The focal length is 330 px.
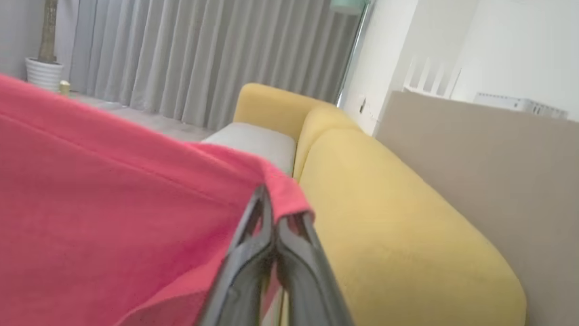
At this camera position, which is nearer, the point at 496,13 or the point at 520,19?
the point at 520,19

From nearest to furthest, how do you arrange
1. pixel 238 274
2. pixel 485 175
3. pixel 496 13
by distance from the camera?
1. pixel 238 274
2. pixel 485 175
3. pixel 496 13

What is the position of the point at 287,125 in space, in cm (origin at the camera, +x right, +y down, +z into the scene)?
(-2.2, -32.0, 282.0)

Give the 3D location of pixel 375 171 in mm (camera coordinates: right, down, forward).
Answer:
(197, 19, 783)

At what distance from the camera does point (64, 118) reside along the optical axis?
126mm

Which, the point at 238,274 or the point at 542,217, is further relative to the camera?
the point at 542,217

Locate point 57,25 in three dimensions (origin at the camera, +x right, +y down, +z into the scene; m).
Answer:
(-2.326, -1.387, 3.202)

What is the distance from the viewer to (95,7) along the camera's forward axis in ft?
11.476

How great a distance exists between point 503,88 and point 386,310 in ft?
3.641

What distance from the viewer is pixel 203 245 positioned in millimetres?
128

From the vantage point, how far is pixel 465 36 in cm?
167.4

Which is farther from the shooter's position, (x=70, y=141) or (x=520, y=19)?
(x=520, y=19)

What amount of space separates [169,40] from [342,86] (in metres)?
1.965

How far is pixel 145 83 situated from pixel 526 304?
155.28 inches

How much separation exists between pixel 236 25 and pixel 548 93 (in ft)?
10.252

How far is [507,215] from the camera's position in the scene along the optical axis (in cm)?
61.9

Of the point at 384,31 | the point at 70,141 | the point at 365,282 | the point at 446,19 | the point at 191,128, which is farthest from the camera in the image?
the point at 191,128

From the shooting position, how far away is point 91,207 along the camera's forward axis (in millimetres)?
127

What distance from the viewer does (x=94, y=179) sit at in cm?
12.7

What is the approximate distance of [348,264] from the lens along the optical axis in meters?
0.509

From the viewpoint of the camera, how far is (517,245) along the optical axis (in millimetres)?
574

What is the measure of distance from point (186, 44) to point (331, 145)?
2999 mm

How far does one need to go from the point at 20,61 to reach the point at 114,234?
3748 millimetres
